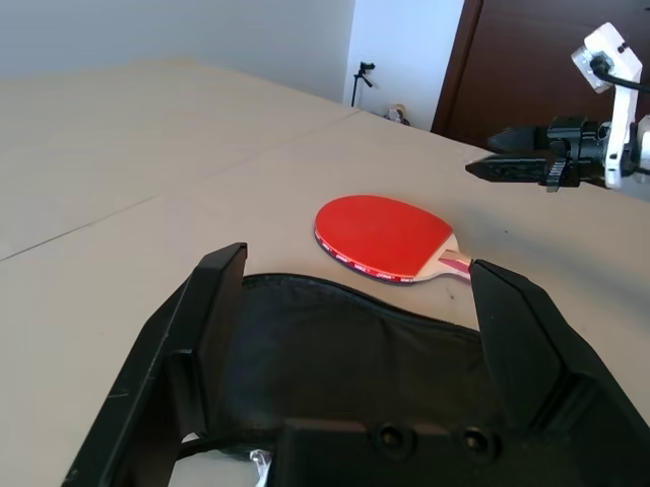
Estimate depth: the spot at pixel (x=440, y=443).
6.0 cm.
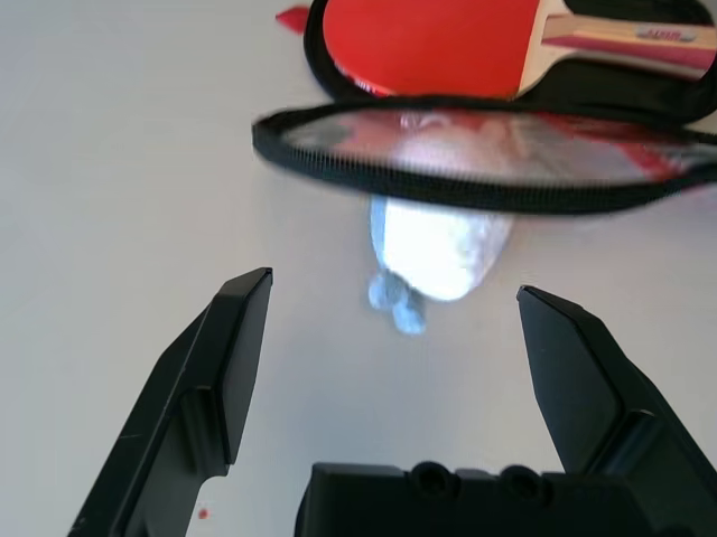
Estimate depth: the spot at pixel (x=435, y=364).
22.3 cm.
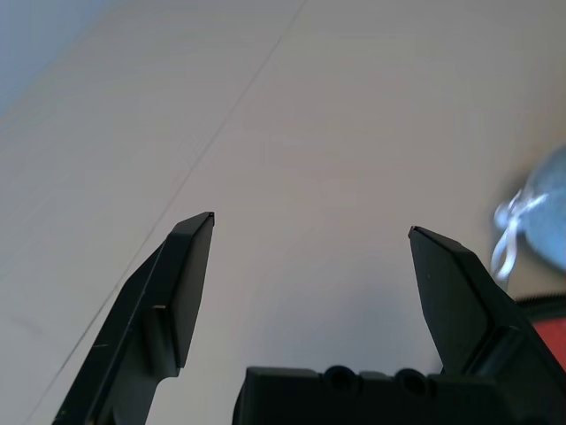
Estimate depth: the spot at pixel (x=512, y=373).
7.7 cm.
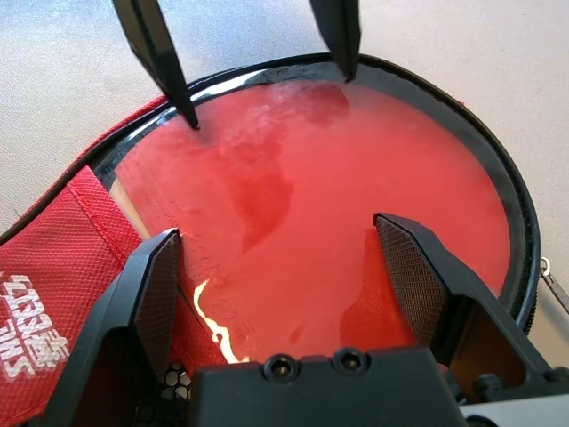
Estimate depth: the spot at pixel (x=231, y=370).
6.2 cm.
